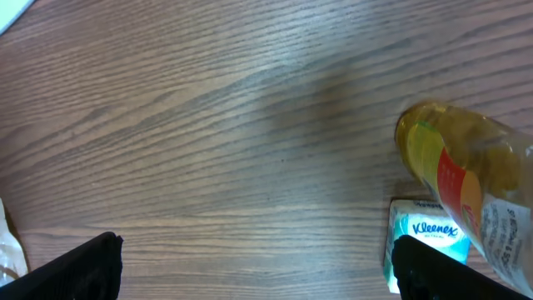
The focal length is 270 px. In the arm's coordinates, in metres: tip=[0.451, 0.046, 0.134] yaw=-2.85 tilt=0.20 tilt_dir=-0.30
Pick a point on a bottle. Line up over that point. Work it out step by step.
Bottle: pixel (467, 155)
Going straight down, the gripper lands at: (293, 139)
Error right in the picture ≈ 0.082 m
Error up in the picture ≈ 0.025 m (as if seen from straight overhead; perspective puts the point's pixel below the landing spot)
Picture right, in the arm's axes = (cos(yaw), sin(yaw)) = (cos(-2.85), sin(-2.85)) = (-0.958, -0.287)
Picture up, in the arm's axes = (-sin(yaw), cos(yaw)) = (0.287, -0.958)
Move = error right × picture right + error up × picture up = 0.082 × (-0.958, -0.287) + 0.025 × (0.287, -0.958) = (-0.071, -0.047) m
Target = tip + move = (0.451, 0.046) + (-0.071, -0.047) = (0.380, -0.001) m
Distance to move = √((-0.071)² + (-0.047)²) = 0.085 m
Lined up already (within 0.02 m)? 0.085 ≥ 0.02, so no
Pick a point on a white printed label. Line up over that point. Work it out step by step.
White printed label: pixel (505, 223)
Going straight down, the gripper lands at: (293, 139)
Error right in the picture ≈ 0.081 m
Error up in the picture ≈ 0.011 m (as if seen from straight overhead; perspective puts the point's pixel below the landing spot)
Picture right, in the arm's axes = (cos(yaw), sin(yaw)) = (cos(-2.85), sin(-2.85)) = (-0.958, -0.287)
Picture up, in the arm's axes = (-sin(yaw), cos(yaw)) = (0.287, -0.958)
Move = error right × picture right + error up × picture up = 0.081 × (-0.958, -0.287) + 0.011 × (0.287, -0.958) = (-0.074, -0.034) m
Target = tip + move = (0.451, 0.046) + (-0.074, -0.034) = (0.377, 0.012) m
Distance to move = √((-0.074)² + (-0.034)²) = 0.081 m
Lined up already (within 0.02 m)? 0.081 ≥ 0.02, so no
